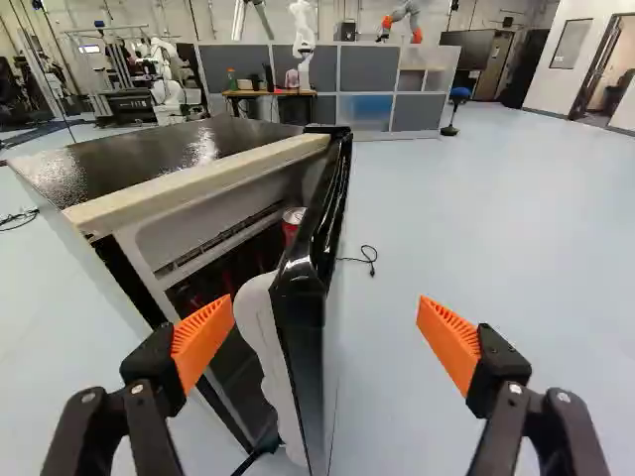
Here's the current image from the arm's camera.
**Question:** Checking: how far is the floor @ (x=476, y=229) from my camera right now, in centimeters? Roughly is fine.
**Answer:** 172

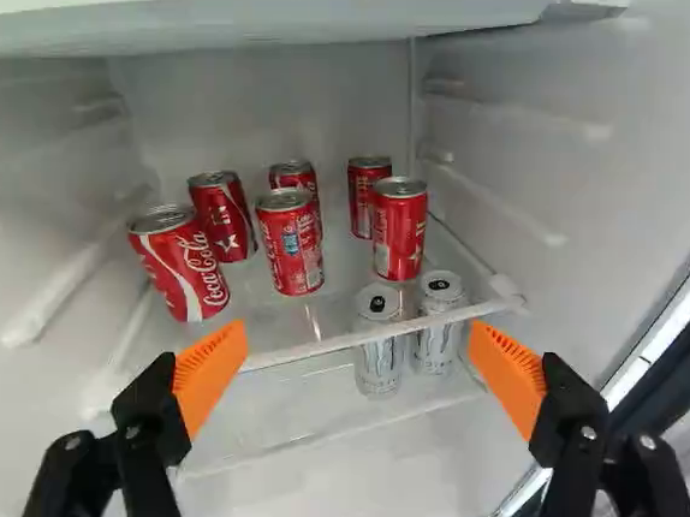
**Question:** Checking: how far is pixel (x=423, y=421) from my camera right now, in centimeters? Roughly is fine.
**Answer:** 52

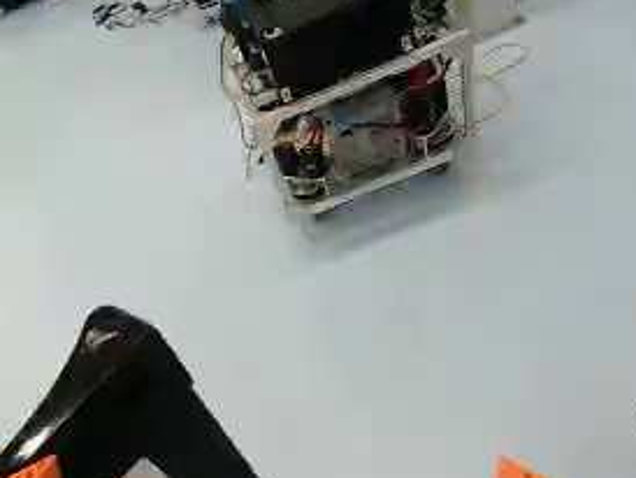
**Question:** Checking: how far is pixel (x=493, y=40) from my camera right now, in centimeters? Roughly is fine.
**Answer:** 204

